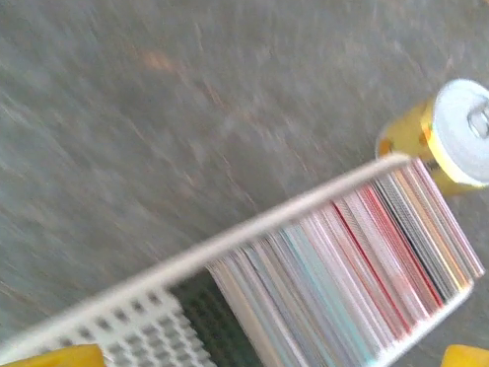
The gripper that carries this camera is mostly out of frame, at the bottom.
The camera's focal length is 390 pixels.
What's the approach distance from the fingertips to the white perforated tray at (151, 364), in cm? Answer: 8.6
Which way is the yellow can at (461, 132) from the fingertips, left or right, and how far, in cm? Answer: 12.6 to the right
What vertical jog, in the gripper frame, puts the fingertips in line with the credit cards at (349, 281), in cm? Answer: 4.7 down
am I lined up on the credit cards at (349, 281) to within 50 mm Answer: No.
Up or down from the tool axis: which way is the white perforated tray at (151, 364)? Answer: down
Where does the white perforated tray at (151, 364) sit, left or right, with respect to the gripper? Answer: left
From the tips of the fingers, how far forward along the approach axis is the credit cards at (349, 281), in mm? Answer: 101
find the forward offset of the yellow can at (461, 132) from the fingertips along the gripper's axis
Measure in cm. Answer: 18.7
